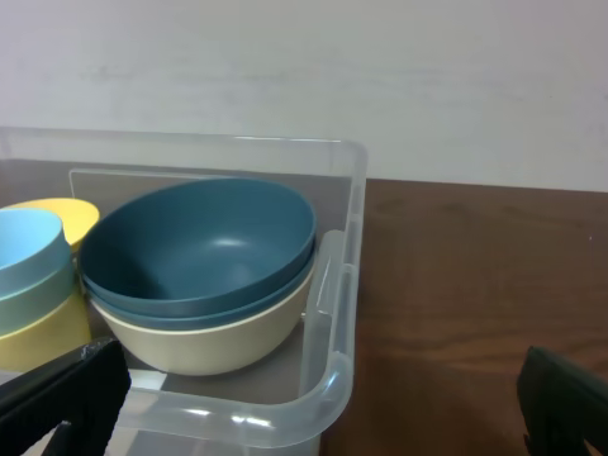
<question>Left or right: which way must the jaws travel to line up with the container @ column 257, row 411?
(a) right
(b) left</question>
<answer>b</answer>
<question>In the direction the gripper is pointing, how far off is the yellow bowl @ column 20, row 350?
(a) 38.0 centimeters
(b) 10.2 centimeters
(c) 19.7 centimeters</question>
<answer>b</answer>
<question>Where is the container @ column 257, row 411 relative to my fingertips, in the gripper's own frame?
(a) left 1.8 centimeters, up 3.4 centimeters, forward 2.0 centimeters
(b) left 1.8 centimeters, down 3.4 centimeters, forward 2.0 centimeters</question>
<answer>b</answer>
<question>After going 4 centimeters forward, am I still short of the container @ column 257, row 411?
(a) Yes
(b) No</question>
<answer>b</answer>
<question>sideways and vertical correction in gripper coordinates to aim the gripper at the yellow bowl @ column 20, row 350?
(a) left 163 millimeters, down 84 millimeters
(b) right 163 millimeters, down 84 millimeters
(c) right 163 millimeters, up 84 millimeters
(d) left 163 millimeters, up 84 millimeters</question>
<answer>a</answer>
